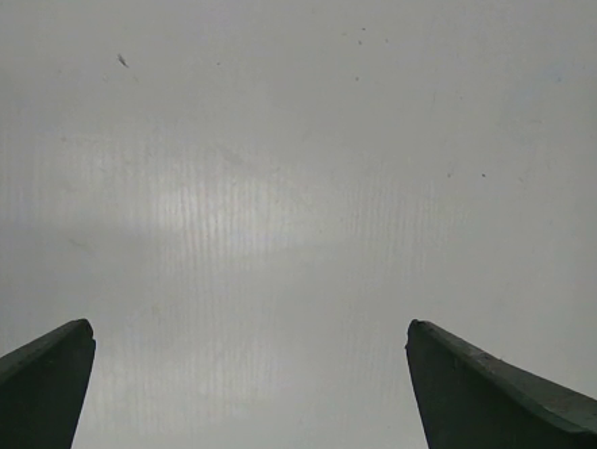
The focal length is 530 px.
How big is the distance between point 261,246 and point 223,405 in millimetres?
99

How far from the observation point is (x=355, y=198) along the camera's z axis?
34.3 centimetres

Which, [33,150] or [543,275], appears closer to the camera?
[33,150]

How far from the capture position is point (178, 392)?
29.9cm

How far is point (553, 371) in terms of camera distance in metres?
0.442

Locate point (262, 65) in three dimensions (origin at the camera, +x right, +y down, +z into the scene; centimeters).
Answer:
(-2.1, -9.0, 30.9)

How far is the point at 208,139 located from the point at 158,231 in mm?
58

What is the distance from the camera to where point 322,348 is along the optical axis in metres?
0.341

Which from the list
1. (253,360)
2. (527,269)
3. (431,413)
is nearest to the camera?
(431,413)

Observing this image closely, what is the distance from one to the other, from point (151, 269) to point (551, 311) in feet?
1.059

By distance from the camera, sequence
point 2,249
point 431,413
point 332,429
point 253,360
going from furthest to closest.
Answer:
point 332,429 → point 253,360 → point 2,249 → point 431,413

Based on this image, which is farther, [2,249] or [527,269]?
[527,269]

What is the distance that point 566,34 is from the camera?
1.359ft

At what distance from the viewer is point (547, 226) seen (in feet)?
1.391

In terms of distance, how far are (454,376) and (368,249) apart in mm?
237

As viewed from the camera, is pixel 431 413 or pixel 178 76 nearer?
pixel 431 413

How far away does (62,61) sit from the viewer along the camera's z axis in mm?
261

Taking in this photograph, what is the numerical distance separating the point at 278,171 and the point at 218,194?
40 mm

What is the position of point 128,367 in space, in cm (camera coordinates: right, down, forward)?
(-9.5, 8.0, 28.5)

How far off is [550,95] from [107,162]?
12.71 inches

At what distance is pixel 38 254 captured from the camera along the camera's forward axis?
261mm

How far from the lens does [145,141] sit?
0.281 meters

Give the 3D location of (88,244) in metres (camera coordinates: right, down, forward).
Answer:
(-0.111, 0.010, 0.272)
